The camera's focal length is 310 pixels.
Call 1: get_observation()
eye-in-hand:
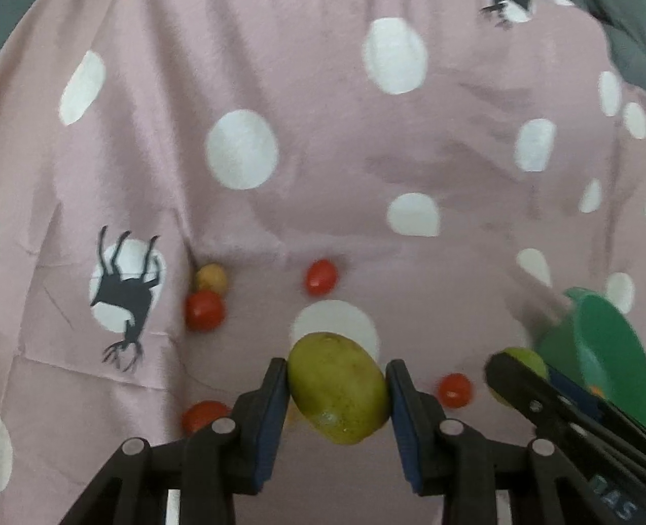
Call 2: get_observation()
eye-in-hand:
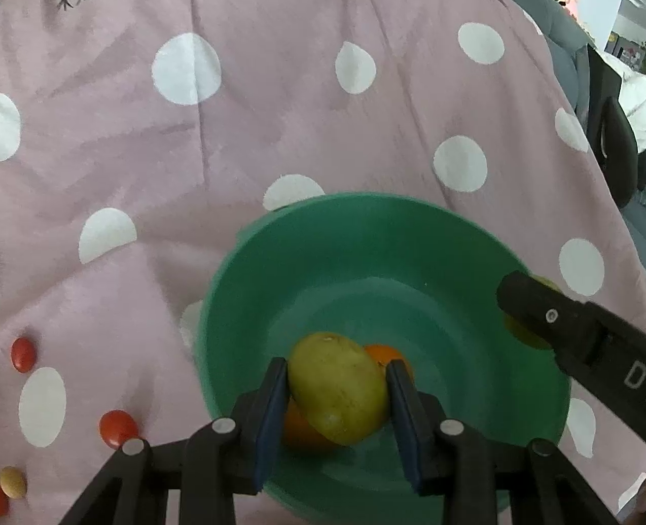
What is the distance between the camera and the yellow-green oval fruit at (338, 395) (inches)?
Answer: 3.8 inches
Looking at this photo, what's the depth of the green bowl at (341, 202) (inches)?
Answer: 8.1 inches
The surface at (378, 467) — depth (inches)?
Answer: 6.2 inches
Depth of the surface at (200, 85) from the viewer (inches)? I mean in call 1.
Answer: 8.7 inches
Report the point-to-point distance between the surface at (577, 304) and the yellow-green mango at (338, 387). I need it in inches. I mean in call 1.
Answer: 10.2 inches
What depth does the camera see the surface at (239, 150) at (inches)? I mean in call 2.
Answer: 12.0 inches
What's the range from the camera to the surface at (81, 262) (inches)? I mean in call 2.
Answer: 9.6 inches
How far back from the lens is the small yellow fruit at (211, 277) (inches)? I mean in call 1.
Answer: 8.6 inches
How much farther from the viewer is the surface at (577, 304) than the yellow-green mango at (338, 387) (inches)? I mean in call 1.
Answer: 4.6 inches
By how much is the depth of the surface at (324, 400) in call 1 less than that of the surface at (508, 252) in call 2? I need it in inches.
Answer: 3.5 inches
